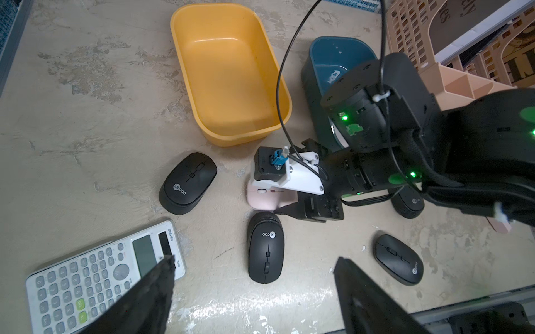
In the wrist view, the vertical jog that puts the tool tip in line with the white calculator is 0.145 m down.
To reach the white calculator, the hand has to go left.
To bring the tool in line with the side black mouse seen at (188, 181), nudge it left.
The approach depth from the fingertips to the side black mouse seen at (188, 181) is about 0.178 m.
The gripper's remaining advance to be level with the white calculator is 0.076 m.
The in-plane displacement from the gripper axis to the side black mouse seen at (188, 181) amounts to 0.108 m left and 0.064 m down.
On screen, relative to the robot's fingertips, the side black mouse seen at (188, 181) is higher.
